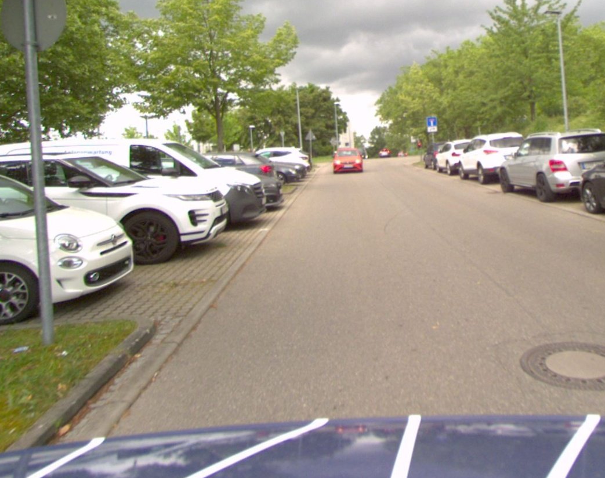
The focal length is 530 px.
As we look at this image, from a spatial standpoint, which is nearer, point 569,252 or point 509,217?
point 569,252

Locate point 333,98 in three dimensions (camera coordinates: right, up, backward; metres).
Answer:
(4.88, 20.58, -76.81)

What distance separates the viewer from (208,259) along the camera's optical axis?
8925mm

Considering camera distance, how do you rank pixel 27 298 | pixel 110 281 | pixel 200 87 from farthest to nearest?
pixel 200 87 > pixel 110 281 > pixel 27 298

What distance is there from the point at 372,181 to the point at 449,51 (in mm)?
51921

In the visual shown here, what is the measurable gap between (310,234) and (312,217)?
255 cm

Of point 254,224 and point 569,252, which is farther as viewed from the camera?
point 254,224

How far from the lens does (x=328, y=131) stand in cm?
7532

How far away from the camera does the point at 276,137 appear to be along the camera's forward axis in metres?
68.8

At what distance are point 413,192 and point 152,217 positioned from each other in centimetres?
1110

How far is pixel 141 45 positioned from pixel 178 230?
503 inches

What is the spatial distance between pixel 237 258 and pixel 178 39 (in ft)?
39.7

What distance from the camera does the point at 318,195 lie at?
728 inches

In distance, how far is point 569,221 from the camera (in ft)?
31.6

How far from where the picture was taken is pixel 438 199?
48.9 feet

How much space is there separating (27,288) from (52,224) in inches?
81.5

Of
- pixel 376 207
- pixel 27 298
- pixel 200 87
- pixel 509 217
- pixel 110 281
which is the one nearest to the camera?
pixel 27 298

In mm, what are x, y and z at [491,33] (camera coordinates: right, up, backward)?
(10317, 11070, -26247)

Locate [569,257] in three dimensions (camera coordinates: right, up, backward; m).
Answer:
(3.74, -0.31, -6.91)

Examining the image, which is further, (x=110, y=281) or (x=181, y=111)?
(x=181, y=111)

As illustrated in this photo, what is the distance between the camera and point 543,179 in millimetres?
11398

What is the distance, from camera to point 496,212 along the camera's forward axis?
11664 millimetres

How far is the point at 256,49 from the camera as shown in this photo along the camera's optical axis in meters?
20.2
